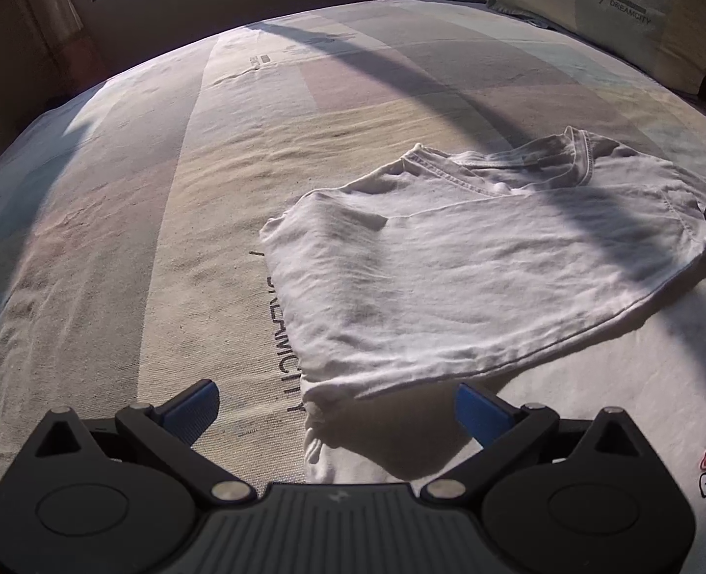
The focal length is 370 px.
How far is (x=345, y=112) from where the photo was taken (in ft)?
1.27

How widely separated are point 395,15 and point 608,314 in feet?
3.09

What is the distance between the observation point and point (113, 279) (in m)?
0.27

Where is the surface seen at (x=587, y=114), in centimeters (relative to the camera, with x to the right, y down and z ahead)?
(29.9, -22.0, 35.8)

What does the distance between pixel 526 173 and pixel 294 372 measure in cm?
25.9

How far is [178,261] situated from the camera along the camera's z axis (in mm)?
267

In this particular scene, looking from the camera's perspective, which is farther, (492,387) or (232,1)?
(232,1)

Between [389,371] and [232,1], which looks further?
[232,1]

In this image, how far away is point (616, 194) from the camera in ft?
0.85

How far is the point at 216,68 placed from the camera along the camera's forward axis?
60.7cm

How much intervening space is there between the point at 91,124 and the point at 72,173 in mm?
249

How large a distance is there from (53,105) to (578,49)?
94.70 inches

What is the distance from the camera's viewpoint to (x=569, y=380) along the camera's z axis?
179 millimetres

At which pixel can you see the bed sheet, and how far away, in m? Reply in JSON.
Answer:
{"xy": [145, 210], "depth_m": 0.318}

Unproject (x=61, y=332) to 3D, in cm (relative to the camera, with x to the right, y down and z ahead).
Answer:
(-24.6, 3.7, 23.7)

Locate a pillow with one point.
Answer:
(612,15)

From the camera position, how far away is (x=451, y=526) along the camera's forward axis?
0.159ft

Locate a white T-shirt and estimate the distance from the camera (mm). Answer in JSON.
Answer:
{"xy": [440, 270], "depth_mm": 235}

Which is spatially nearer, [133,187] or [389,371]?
[389,371]

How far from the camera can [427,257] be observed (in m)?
0.24
